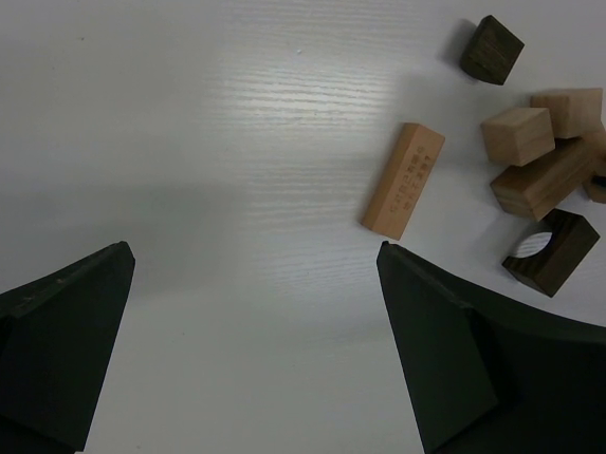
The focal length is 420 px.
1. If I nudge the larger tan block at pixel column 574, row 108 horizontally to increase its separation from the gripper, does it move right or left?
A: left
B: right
B
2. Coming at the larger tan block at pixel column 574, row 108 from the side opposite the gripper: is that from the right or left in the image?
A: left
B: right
B
